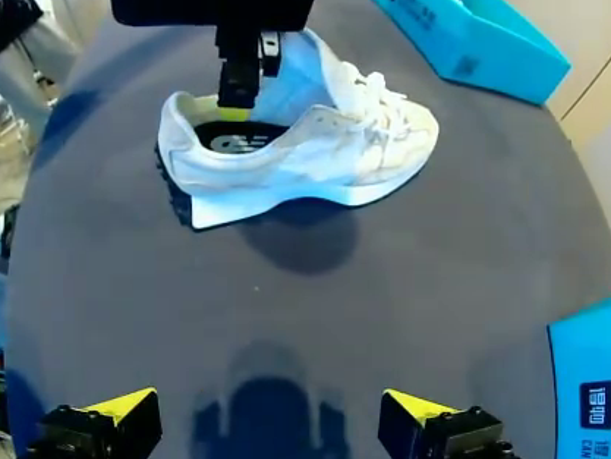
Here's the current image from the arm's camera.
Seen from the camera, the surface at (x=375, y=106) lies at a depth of 25.6 cm.
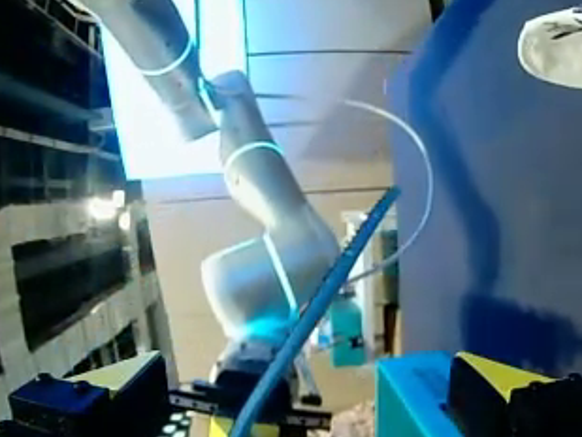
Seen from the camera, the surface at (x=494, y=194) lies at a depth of 52.4 cm.
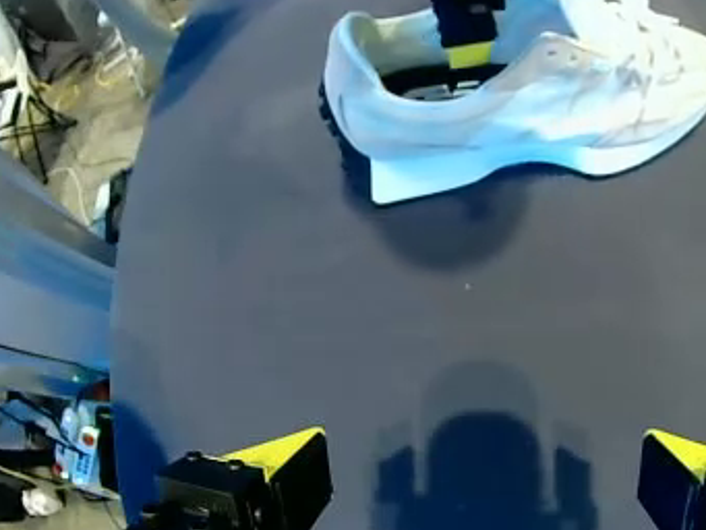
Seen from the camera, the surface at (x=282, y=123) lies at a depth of 35.3 cm.
